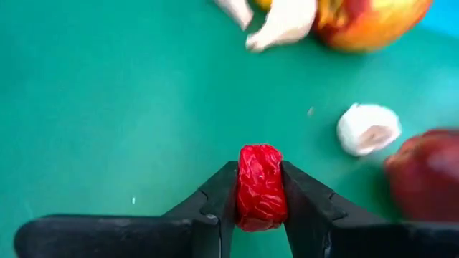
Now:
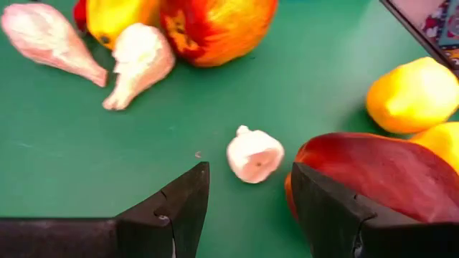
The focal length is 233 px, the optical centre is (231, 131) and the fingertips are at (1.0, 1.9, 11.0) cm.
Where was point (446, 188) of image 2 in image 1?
out of view
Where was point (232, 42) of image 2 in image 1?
[375, 30]
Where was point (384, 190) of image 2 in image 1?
out of view
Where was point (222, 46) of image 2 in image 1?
[367, 29]
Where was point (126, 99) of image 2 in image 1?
[267, 44]
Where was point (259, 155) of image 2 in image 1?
[379, 128]
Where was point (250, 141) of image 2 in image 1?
[372, 114]
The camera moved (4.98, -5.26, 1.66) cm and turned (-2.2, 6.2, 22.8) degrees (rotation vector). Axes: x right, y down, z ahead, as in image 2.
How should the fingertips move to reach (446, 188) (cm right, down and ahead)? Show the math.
Same point in image 1: out of view, so can't triangulate
Depth by eye ≈ 9.3 cm
Right of the camera = (x − centre x) × depth ÷ focal length = (446 − 231) × 9.3 ÷ 233 = 8.6 cm
Down from the camera = (y − centre y) × depth ÷ focal length = (188 − 131) × 9.3 ÷ 233 = 2.3 cm
Offset = (right, down, depth) − fingertips = (8.6, 2.3, 9.3) − (1.0, 1.9, 11.0) = (7.6, 0.4, -1.7) cm
If I closed now, would that point be between the fingertips? no
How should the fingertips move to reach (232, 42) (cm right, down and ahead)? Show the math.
Same point in image 1: (375, 30)
Lens distortion: small
Without the rotation = (375, 30) rotated by (2.2, -6.2, -22.8) degrees = (296, -18)
Parallax in x = 296 − 232 = 64 px
Pixels from centre = 296 − 231 = 65 px
Depth = (focal length × move right − pixels from centre × move ahead) ÷ parallax = (233 × 4.98 − 65 × 1.66) ÷ 64 = (1160.34 − 107.9) ÷ 64 = 1052.44 ÷ 64 = 16.4 cm
Right of the camera = (x − centre x) × depth ÷ focal length = (232 − 231) × 16.4 ÷ 233 = 0.1 cm
Down from the camera = (y − centre y) × depth ÷ focal length = (42 − 131) × 16.4 ÷ 233 = -6.3 cm
Offset = (right, down, depth) − fingertips = (0.1, -6.3, 16.4) − (1.0, 1.9, 11.0) = (-0.9, -8.2, 5.4) cm
If I closed now, would that point be between the fingertips? no
